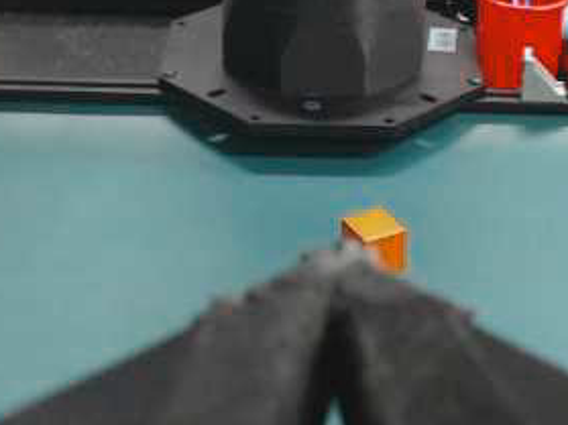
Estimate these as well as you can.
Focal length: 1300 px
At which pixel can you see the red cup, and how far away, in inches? <522, 27>, 32.4 inches
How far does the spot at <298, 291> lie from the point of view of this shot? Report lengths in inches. approximately 4.1 inches
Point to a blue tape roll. blue tape roll not found
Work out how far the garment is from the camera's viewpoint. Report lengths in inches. not in this picture
